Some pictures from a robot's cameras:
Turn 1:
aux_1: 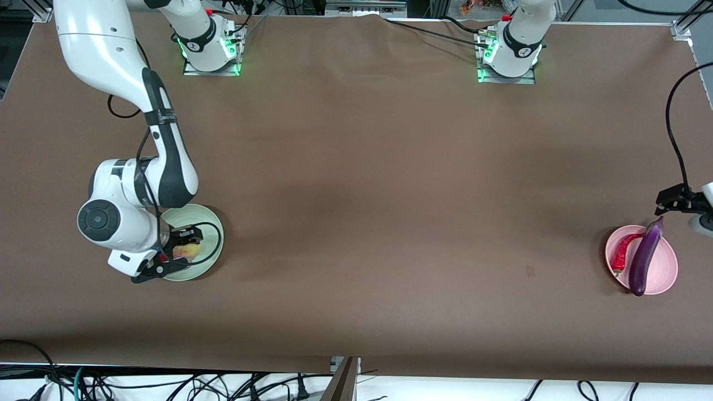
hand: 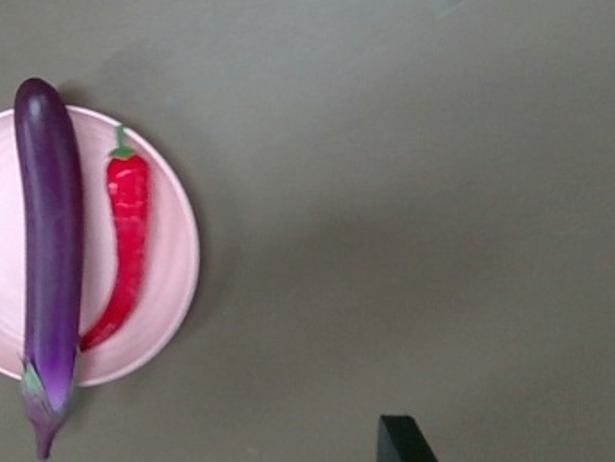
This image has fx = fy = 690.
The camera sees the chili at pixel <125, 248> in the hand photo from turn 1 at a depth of 459 millimetres.
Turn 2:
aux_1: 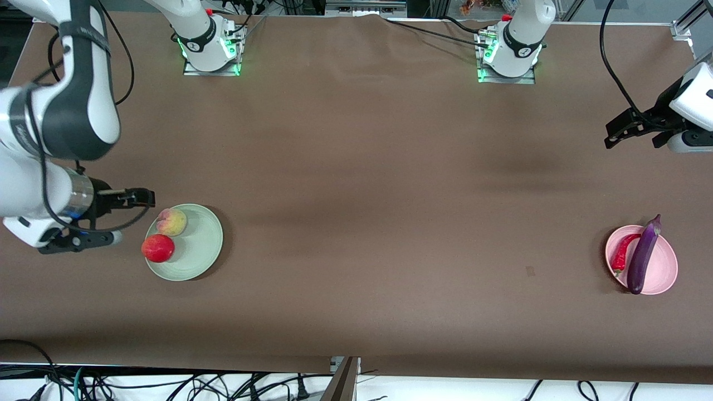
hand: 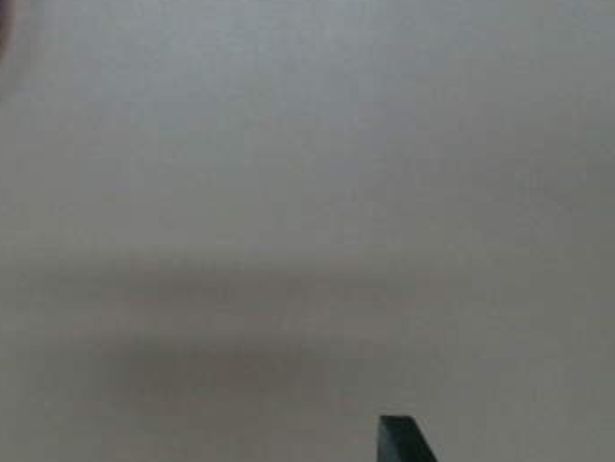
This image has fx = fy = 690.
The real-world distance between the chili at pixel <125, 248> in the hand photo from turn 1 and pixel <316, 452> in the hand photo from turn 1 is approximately 203 millimetres.
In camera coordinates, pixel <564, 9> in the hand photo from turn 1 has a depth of 451 millimetres.
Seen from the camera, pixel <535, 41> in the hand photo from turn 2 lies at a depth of 564 millimetres.
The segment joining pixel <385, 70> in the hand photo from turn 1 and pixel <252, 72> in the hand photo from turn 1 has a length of 88 millimetres.
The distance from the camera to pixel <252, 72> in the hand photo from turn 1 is 456 millimetres.
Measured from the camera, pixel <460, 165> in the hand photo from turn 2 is 575 millimetres away.
